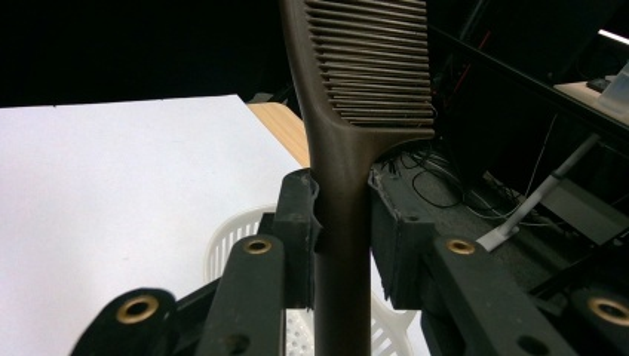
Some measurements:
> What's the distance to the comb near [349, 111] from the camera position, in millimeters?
98 millimeters
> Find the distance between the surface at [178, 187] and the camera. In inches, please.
13.8 inches
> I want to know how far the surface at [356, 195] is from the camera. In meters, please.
0.096 meters
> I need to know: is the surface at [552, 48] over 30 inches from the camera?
yes
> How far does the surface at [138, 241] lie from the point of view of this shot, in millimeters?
288 millimeters
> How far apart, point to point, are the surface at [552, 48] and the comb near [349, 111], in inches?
59.8 inches
